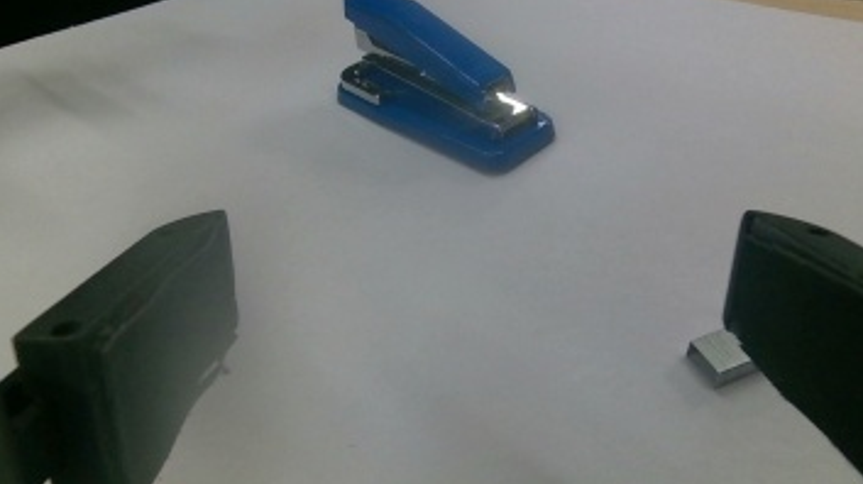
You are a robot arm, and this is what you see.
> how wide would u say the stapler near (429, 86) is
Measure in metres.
0.056 metres
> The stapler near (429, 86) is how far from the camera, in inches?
11.0 inches
